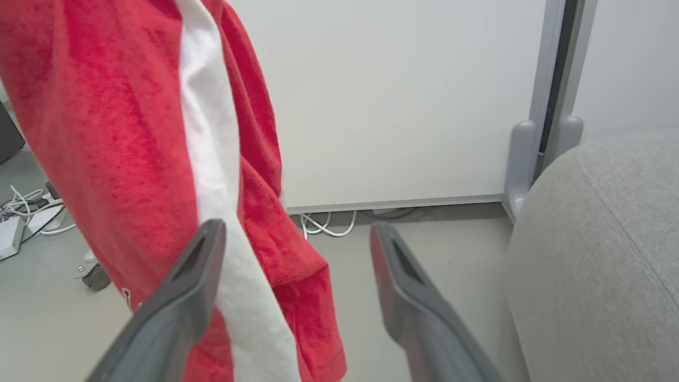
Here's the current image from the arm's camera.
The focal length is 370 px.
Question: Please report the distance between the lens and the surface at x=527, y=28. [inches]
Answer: 25.1

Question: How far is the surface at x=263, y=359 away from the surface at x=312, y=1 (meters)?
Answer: 0.612

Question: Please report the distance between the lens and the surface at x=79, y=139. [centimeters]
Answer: 11.4

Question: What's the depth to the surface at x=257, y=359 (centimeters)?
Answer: 15.7

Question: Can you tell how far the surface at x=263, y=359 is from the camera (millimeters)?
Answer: 157

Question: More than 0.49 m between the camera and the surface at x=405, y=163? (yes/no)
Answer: Yes.

